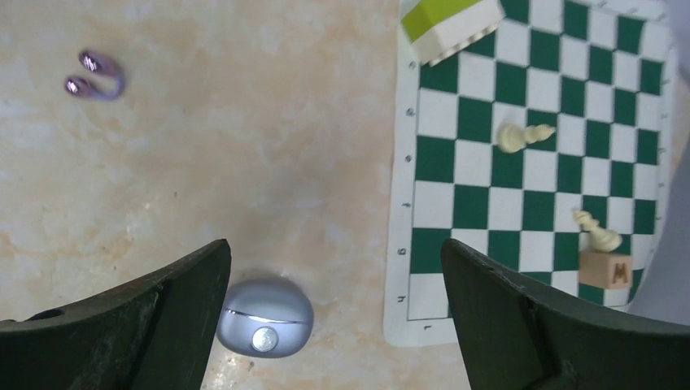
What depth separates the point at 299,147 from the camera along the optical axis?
0.827 feet

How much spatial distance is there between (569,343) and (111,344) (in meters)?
0.090

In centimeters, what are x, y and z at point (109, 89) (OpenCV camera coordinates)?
(-14.5, -6.6, 21.3)

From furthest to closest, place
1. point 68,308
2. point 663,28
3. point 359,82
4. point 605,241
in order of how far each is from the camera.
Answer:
point 663,28 → point 605,241 → point 359,82 → point 68,308

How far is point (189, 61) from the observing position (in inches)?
8.98

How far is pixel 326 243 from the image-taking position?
259mm

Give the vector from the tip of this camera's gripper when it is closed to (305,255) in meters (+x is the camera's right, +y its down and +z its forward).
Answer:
(-0.025, 0.021, 0.105)

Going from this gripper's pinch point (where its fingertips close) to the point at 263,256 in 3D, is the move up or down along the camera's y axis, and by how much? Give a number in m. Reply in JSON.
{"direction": "down", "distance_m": 0.021}

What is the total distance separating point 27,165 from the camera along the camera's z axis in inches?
7.91

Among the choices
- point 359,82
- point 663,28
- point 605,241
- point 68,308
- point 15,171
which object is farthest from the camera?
point 663,28

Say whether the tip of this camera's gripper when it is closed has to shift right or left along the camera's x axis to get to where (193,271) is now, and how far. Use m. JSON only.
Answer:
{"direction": "left", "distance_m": 0.043}

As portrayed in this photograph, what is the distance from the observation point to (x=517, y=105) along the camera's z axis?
0.314 meters

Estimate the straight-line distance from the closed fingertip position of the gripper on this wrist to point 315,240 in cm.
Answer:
11.0

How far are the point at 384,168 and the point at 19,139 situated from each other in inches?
9.06

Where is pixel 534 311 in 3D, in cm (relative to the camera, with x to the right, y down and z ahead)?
(4.2, 2.6, 7.8)

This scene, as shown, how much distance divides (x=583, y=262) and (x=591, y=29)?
0.750ft

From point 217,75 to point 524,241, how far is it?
0.947 feet

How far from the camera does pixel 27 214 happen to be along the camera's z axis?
0.201m

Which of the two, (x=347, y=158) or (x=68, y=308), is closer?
(x=68, y=308)

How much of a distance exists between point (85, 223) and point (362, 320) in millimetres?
197

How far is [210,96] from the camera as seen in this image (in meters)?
0.233

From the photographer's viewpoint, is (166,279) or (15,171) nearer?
(166,279)

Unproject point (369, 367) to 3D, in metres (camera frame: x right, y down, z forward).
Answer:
(0.019, 0.132, 0.271)

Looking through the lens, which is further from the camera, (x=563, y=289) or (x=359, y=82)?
(x=563, y=289)

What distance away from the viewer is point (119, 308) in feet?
0.248

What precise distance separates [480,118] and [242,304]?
0.239 meters

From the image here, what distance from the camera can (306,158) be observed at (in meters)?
0.254
